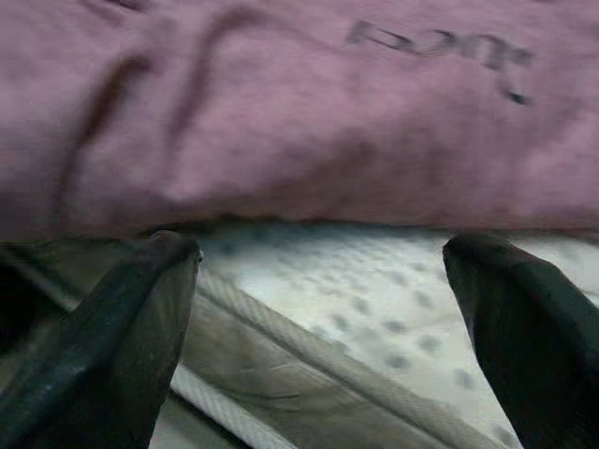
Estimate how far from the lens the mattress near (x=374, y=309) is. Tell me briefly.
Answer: Seen from the camera, the mattress near (x=374, y=309) lies at a depth of 17 centimetres.
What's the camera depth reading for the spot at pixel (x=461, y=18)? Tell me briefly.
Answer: The estimated depth of the spot at pixel (x=461, y=18) from the camera is 19 centimetres.
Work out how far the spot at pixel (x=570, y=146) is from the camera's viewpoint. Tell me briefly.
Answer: Looking through the camera, the spot at pixel (x=570, y=146) is about 18 centimetres away.
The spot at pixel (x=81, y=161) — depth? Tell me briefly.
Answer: Seen from the camera, the spot at pixel (x=81, y=161) lies at a depth of 14 centimetres.
